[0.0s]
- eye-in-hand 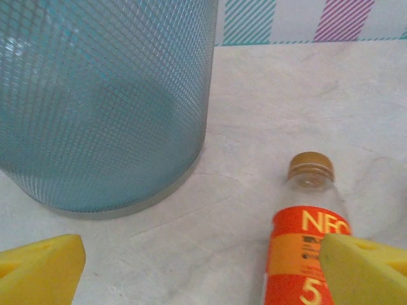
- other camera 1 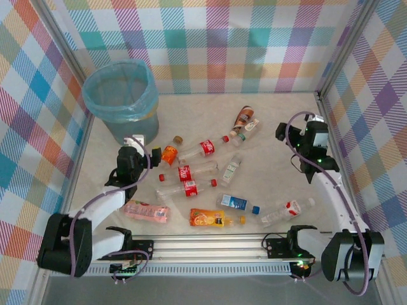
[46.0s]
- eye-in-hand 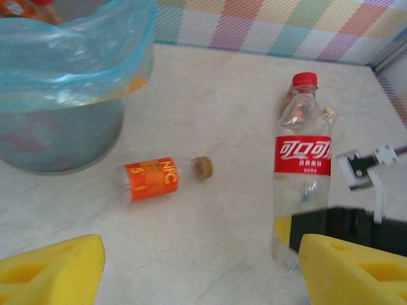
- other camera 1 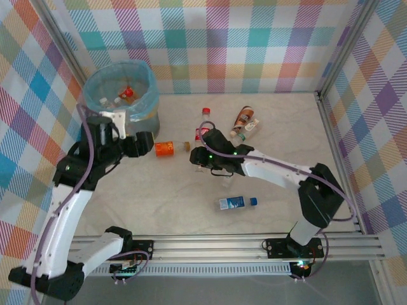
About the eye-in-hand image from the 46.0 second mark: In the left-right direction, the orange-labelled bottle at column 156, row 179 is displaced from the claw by 6.5 cm to the left.
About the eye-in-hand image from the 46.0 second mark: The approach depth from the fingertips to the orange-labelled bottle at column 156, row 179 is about 25.0 cm.
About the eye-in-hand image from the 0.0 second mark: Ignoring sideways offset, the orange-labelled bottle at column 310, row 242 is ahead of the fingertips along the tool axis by 5.0 cm.
